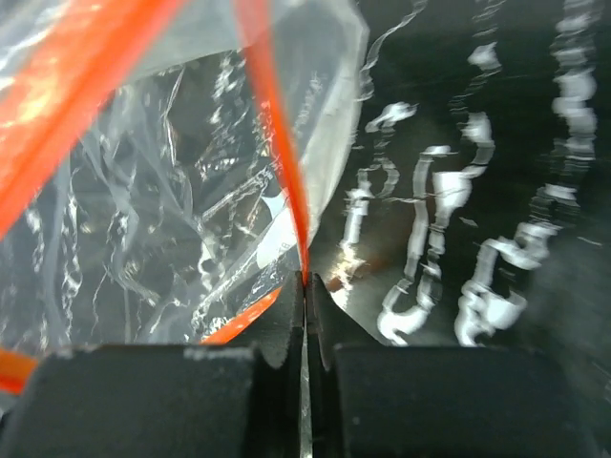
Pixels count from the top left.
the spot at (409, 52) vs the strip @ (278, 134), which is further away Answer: That's the strip @ (278, 134).
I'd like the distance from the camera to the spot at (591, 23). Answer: Depth: 155 mm.
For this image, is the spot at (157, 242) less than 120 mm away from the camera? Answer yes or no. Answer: no
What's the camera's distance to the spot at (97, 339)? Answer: Maybe 313 mm.
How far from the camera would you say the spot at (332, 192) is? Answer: The spot at (332, 192) sits about 211 mm away.
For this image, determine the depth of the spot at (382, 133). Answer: Around 196 mm.
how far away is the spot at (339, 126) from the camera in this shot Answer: Maybe 203 mm.
